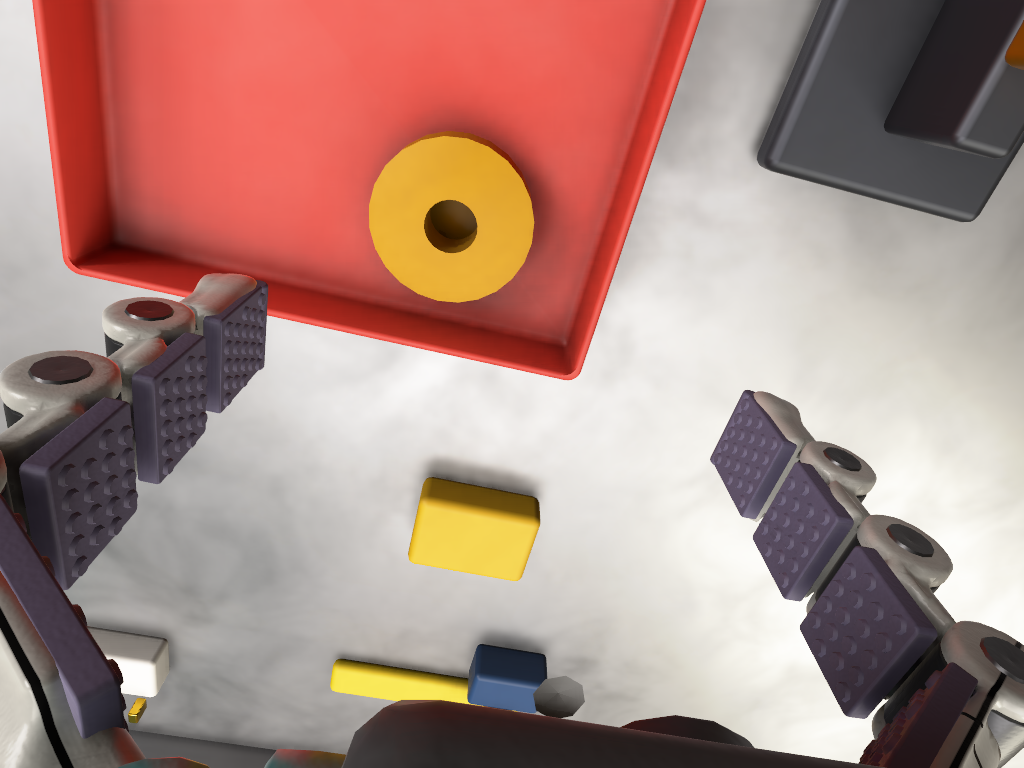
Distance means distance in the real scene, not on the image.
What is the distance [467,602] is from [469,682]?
0.05m

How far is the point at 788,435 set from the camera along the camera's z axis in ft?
0.44

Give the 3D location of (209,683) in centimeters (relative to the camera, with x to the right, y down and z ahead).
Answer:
(-17.6, 17.5, 35.2)

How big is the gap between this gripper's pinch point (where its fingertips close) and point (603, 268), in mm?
76

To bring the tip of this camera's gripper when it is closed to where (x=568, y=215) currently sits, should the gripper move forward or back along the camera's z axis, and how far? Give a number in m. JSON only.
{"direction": "forward", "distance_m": 0.068}

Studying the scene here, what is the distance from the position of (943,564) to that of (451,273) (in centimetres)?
15.8

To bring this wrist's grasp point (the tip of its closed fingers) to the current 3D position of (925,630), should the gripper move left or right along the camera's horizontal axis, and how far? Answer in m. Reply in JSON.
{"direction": "right", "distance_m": 0.062}

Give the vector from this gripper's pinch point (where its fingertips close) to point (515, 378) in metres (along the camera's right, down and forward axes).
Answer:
(0.003, 0.000, 0.104)

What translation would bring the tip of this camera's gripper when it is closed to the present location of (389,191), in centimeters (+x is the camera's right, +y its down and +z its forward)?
(-3.9, -6.1, 4.8)

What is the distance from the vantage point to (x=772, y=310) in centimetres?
23.8

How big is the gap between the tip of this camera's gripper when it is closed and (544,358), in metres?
0.08

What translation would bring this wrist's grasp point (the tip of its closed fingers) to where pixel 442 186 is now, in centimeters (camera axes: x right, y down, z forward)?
(-2.1, -6.2, 4.6)

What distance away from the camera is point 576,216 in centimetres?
21.8

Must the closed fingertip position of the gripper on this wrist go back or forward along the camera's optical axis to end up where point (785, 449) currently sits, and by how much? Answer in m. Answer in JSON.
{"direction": "back", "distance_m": 0.019}

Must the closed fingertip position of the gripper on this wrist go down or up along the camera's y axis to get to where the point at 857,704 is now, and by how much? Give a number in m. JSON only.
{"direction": "down", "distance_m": 0.053}

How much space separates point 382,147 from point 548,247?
0.07 meters

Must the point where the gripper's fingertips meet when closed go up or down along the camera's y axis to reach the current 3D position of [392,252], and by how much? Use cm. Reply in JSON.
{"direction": "up", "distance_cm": 4.3}

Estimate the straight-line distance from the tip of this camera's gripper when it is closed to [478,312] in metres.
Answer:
0.09

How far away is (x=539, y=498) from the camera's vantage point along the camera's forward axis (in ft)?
0.93

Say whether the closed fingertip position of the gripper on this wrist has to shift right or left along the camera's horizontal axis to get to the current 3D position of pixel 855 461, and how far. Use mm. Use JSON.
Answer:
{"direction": "right", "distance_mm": 74}
